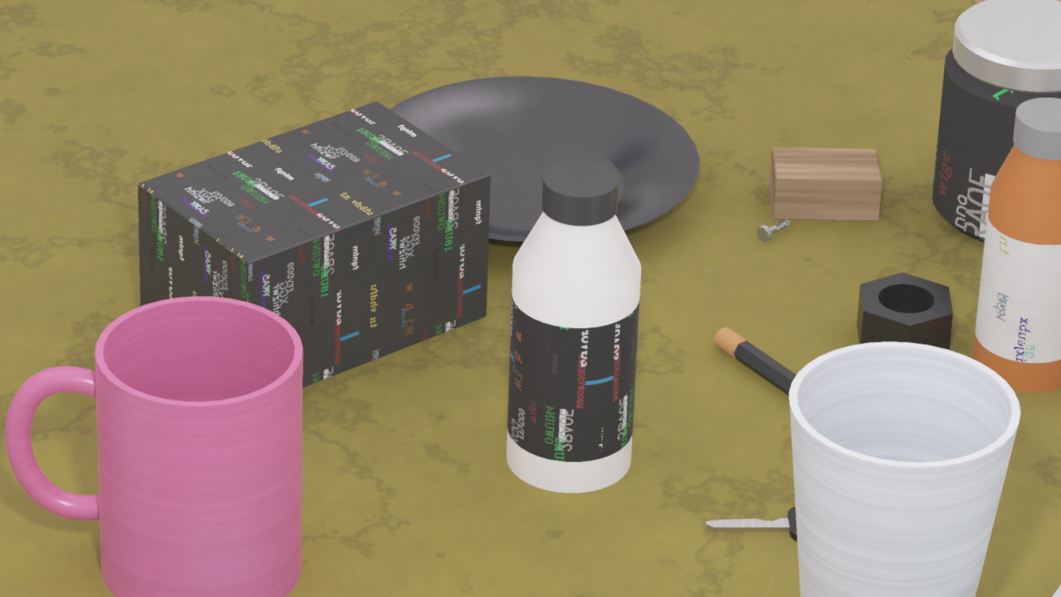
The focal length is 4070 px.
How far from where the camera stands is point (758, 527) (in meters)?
1.631

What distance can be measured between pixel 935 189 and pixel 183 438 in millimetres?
461

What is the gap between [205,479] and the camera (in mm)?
1532

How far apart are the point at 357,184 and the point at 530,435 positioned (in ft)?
0.480

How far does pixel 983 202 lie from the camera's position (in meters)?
1.818

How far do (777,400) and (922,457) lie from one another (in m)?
0.167

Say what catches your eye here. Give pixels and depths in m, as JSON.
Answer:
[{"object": "nut", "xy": [905, 311], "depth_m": 1.769}, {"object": "bottle", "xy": [574, 336], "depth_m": 1.613}]

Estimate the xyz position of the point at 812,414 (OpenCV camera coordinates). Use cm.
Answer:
(10.6, 4.4, 153.3)

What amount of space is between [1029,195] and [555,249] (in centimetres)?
21.3

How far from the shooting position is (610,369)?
5.335ft

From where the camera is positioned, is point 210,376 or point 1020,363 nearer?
point 210,376

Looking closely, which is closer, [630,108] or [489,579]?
[489,579]

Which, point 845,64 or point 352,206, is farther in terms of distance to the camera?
point 845,64

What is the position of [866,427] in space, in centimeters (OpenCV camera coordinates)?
(12.8, 4.9, 155.3)

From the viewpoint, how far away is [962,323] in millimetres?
1774

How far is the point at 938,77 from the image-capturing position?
196.9 centimetres

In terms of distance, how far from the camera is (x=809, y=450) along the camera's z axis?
149.1cm

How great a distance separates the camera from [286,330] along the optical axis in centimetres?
156.3
